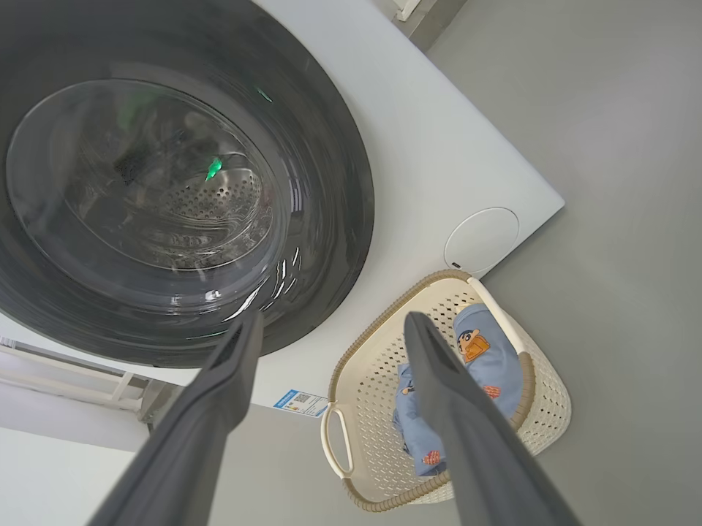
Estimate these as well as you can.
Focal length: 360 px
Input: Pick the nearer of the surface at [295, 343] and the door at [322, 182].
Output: door at [322, 182]
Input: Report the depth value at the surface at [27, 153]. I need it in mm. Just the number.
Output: 323
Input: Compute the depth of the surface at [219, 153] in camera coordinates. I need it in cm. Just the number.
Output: 40.0
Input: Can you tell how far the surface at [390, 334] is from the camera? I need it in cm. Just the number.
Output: 53.6
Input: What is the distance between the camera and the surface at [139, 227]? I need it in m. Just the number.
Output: 0.439
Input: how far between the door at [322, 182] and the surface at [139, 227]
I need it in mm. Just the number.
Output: 252
